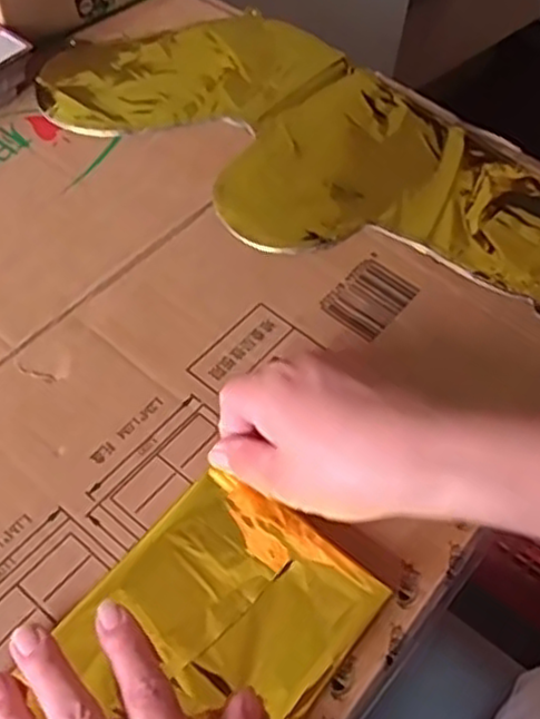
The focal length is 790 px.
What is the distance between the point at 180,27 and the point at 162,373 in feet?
1.193

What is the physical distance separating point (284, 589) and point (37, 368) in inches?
6.98

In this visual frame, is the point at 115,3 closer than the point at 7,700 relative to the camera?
No

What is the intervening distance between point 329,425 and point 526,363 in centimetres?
18.8

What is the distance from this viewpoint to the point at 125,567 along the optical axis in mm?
367

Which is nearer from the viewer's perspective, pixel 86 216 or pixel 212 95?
pixel 86 216

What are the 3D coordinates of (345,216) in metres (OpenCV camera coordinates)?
(0.050, -0.094, 0.514)

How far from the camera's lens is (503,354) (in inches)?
18.46

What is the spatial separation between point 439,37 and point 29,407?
5.293 feet

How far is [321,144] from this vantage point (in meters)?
0.551

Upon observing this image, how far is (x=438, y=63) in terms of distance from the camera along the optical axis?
1779 millimetres

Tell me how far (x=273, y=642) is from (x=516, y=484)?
128 millimetres

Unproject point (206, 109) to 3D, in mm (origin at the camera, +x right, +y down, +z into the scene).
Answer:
(-47, -185, 573)

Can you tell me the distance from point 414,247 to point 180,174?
16.5cm

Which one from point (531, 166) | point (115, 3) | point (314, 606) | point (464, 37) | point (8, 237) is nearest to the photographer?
point (314, 606)

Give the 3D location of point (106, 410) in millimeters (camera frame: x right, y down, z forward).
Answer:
(-87, 27, 417)

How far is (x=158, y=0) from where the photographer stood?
66.6cm

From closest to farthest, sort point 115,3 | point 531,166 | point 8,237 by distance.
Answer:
point 8,237 < point 531,166 < point 115,3

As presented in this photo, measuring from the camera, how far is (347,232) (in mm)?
509

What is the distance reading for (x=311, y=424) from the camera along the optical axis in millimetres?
334

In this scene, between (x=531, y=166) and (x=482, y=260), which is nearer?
(x=482, y=260)

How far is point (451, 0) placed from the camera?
1.721 m

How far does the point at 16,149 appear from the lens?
1.772 ft
